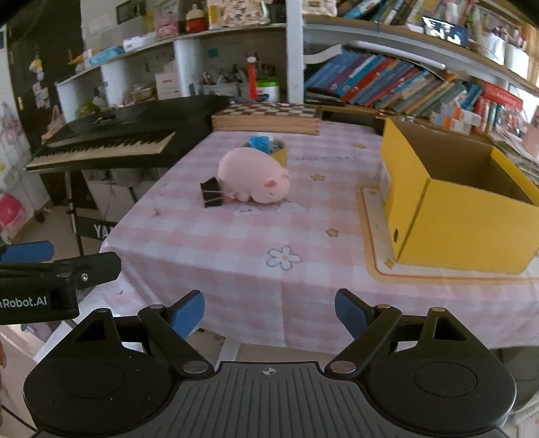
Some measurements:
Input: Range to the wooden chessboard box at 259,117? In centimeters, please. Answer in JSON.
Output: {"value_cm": 58.5}
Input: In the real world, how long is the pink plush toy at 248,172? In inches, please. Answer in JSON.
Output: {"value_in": 4.0}
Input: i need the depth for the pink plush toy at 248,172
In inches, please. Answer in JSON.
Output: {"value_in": 13.2}
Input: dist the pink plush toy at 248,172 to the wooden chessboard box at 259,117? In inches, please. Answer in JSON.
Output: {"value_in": 12.8}
